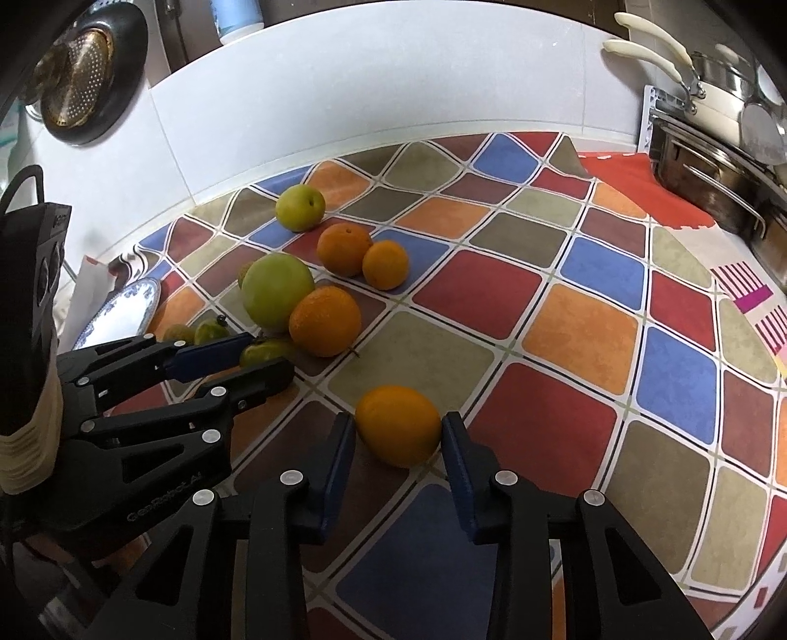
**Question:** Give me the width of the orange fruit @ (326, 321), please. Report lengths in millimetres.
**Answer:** roughly 36 mm

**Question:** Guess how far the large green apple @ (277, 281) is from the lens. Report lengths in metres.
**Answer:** roughly 0.164 m

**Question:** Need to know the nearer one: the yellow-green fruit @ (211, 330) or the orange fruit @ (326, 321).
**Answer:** the orange fruit

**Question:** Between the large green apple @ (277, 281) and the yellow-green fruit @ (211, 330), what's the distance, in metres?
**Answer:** roughly 0.061 m

